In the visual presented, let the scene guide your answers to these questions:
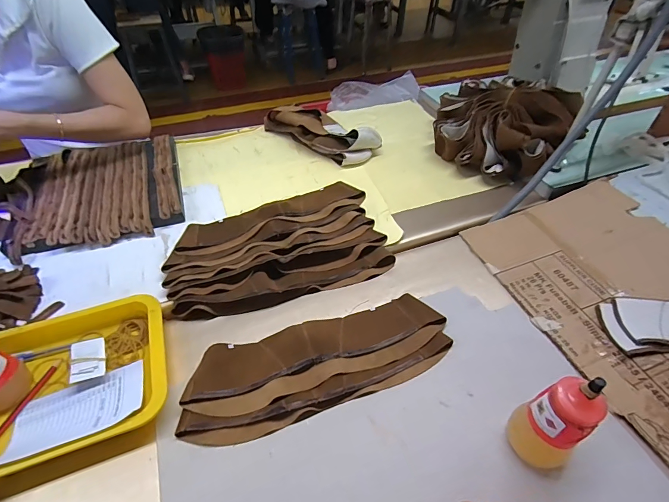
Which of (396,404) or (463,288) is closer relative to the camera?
(396,404)

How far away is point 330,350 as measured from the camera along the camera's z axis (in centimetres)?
49.3

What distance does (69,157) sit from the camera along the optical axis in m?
0.794

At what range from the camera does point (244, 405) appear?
1.495 feet

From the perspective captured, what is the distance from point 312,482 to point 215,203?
524mm

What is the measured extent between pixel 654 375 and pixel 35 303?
2.928ft

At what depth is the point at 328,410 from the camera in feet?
1.524

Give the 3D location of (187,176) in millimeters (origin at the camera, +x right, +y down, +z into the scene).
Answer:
(-322, -164, 801)

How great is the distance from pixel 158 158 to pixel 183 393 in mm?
547

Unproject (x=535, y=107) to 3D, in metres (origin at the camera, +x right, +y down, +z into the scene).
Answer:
(0.431, -0.308, 0.782)

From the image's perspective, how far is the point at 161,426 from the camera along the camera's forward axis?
443 mm

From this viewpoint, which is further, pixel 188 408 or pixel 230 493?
pixel 188 408

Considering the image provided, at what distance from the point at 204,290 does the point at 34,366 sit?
23.7 centimetres

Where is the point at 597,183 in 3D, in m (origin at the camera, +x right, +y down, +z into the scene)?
(0.527, -0.135, 0.731)

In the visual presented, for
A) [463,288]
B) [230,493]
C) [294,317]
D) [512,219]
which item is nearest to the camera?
[230,493]

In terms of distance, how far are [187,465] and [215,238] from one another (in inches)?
13.87

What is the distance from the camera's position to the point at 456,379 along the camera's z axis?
49.5 centimetres

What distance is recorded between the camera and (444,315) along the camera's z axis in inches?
21.94

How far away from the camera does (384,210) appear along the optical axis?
2.386 feet

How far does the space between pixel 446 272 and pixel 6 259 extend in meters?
0.743

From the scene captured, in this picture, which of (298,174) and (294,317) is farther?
(298,174)

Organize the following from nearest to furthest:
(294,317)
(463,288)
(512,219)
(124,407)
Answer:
(124,407) → (294,317) → (463,288) → (512,219)

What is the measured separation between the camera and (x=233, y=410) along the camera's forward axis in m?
0.452
